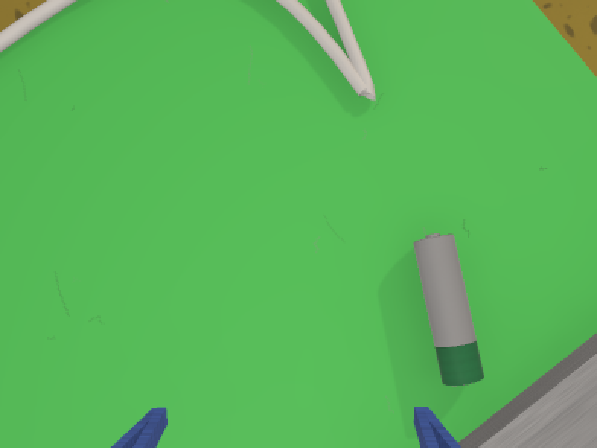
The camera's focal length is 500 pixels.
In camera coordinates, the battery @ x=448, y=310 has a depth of 16 centimetres.
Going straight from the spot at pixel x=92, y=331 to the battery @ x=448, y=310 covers 13 centimetres.
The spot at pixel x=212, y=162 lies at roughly 19 centimetres from the camera.
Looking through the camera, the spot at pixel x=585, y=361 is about 16 centimetres away.
